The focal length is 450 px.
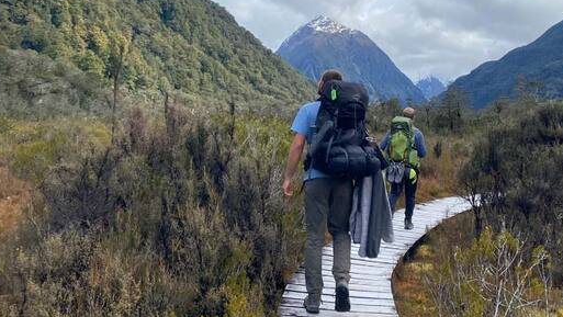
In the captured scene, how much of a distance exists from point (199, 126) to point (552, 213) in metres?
4.39

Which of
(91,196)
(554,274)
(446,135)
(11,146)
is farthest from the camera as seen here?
(446,135)

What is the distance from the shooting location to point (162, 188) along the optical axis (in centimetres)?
451

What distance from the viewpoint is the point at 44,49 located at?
178ft

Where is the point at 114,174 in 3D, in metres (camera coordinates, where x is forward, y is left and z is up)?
(4.39, 1.60, -0.16)

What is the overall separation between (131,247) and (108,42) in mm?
69666

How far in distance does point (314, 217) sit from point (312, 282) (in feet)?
1.74

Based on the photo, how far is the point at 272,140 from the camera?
6136 mm

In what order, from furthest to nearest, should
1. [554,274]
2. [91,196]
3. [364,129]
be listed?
[554,274], [91,196], [364,129]

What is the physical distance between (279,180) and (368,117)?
1837 cm

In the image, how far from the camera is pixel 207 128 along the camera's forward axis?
5559 millimetres

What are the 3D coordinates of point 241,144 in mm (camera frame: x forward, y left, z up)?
(5737, 497, 180)

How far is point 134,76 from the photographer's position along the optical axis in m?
64.3

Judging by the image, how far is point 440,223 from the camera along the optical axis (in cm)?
708

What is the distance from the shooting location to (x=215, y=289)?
3.19 meters

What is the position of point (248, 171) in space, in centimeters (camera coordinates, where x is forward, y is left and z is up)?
(452, 33, -13)

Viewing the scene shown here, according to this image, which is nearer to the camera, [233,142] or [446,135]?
[233,142]

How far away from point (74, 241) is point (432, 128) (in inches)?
894

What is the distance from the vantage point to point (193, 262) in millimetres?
3429

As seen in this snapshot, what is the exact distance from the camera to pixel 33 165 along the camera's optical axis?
274 inches

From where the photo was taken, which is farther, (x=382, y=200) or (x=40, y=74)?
(x=40, y=74)

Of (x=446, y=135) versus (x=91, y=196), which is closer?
(x=91, y=196)

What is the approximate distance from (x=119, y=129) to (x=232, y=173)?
1921 mm
